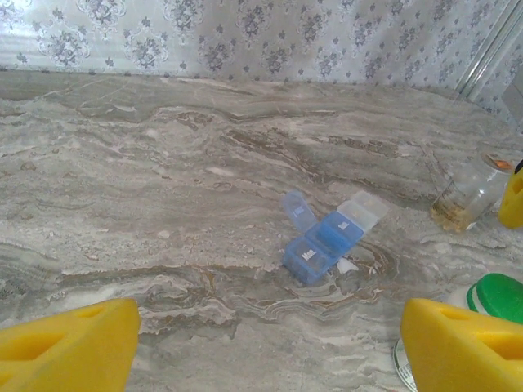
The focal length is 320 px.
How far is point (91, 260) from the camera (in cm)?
26.9
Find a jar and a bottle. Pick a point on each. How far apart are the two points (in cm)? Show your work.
Jar: at (476, 185), depth ~ 34.5 cm
Bottle: at (496, 296), depth ~ 19.5 cm
Offset in the image plane ~ 11.4 cm
Depth offset = 34.5 - 19.5 = 15.0 cm
Distance = sqrt(offset in the image plane**2 + depth offset**2) = sqrt(11.4**2 + 15.0**2) = 18.8 cm
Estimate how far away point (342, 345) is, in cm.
25.8
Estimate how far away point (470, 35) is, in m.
0.728
